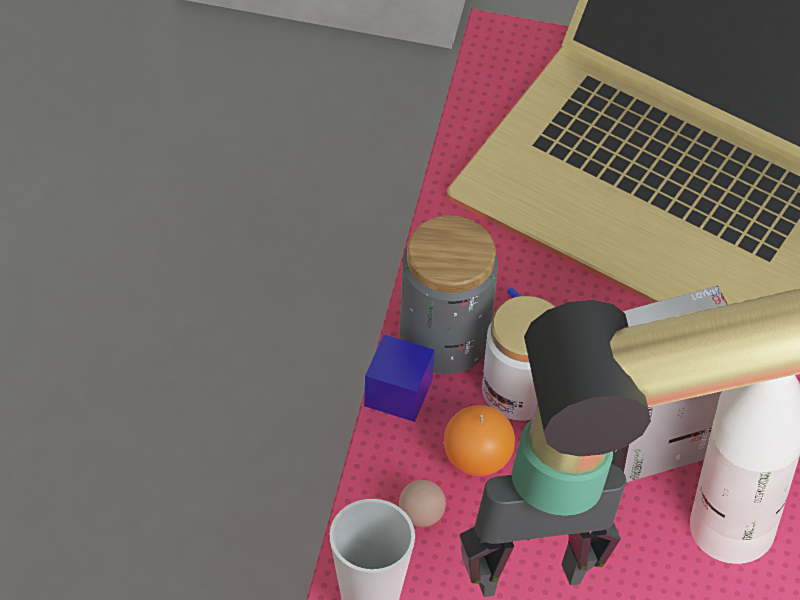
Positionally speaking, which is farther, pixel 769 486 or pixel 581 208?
pixel 581 208

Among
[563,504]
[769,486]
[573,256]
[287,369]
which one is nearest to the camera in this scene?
[563,504]

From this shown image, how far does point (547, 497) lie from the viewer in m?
1.748

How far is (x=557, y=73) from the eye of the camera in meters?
2.390

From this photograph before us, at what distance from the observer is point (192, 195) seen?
10.344ft

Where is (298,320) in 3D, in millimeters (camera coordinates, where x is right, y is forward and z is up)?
(-130, 3035, -26)

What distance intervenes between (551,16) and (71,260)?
787mm

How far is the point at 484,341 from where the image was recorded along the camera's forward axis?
7.099 feet

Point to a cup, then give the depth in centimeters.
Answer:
[371, 547], 202.4 centimeters

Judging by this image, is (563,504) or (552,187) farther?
(552,187)

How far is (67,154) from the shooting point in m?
3.189

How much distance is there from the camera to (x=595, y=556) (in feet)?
6.087

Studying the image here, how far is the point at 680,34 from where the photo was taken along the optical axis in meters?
2.356

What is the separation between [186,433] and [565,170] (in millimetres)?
802

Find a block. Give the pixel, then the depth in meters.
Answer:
[399, 378], 2.117 meters

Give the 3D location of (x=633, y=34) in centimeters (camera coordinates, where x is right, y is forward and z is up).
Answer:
(23.5, 237.8, 26.7)

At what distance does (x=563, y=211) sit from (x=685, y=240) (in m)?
0.121

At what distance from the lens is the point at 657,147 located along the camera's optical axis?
233.5 cm

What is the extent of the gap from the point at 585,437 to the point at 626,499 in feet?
1.400
